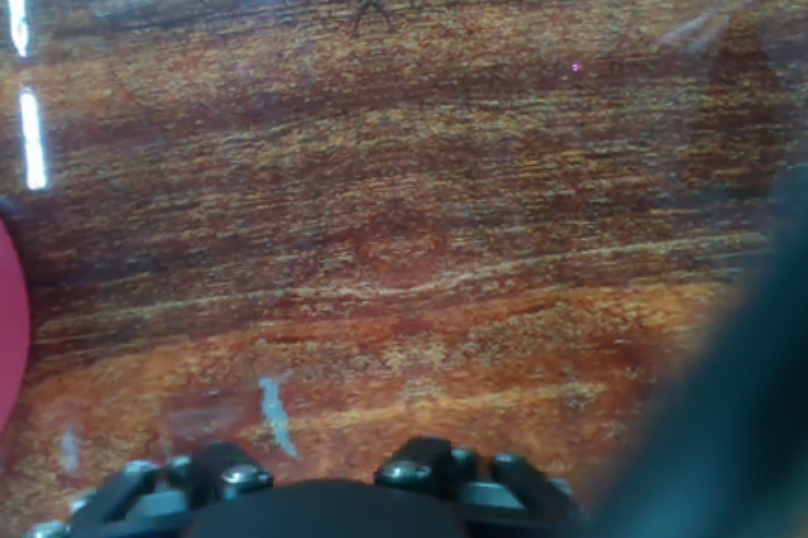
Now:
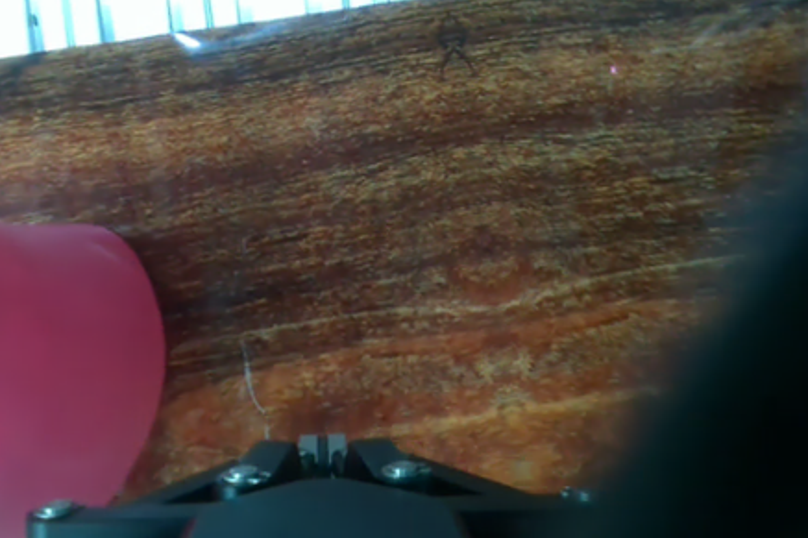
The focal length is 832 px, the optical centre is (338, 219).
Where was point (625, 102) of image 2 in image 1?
[560, 67]
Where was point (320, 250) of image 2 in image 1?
[213, 220]
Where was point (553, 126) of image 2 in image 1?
[479, 91]
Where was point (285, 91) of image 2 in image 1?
[179, 41]
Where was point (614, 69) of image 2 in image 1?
[549, 29]
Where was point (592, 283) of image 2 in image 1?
[516, 267]
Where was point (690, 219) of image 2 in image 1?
[628, 198]
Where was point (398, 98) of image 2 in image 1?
[306, 54]
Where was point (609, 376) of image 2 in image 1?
[532, 372]
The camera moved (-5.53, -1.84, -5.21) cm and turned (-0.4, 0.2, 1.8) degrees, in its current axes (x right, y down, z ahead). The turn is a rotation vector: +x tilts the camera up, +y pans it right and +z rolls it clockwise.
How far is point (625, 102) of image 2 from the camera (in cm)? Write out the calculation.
Match in image 1: (560, 67)
Lens distortion: small
Corrected for the turn = (560, 67) rotated by (0.4, -0.2, -1.8) degrees = (552, 54)
Shift in x = 552 − 625 = -73 px
Pixels from centre = 552 − 338 = 214 px
Depth = (focal length × move right − pixels from centre × move ahead) / shift = (832 × (-5.53) − 214 × (-5.21)) / (-73) = (-4600.96 − (-1114.94)) / (-73) = -3486.02 / (-73) = 47.8 cm
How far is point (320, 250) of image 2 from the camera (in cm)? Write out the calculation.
Match in image 1: (213, 220)
Lens distortion: small
Corrected for the turn = (213, 220) rotated by (0.4, -0.2, -1.8) degrees = (210, 218)
Shift in x = 210 − 320 = -110 px
Pixels from centre = 210 − 338 = -128 px
Depth = (focal length × move right − pixels from centre × move ahead) / shift = (832 × (-5.53) − (-128) × (-5.21)) / (-110) = (-4600.96 − 666.88) / (-110) = -5267.84 / (-110) = 47.9 cm
